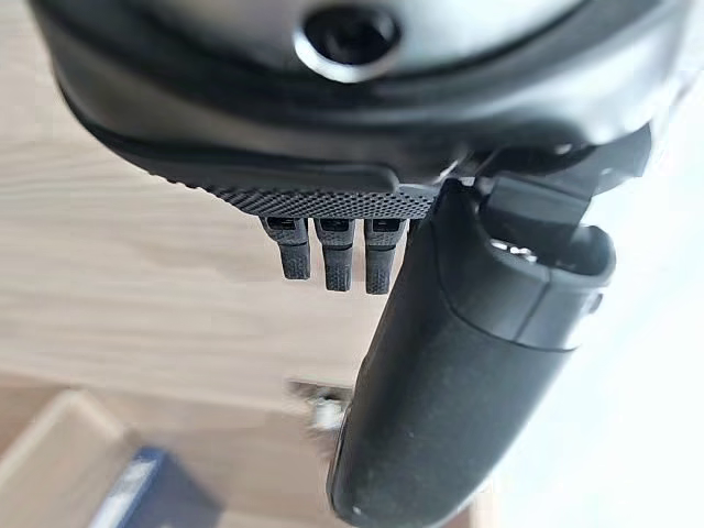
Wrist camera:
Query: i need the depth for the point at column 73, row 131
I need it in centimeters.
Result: 18.1
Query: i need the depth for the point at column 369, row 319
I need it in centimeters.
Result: 21.4
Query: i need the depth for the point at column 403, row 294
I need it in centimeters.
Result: 6.6
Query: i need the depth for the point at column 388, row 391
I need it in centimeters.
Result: 7.0
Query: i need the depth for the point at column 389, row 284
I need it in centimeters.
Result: 17.9
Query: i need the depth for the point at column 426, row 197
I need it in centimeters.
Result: 8.2
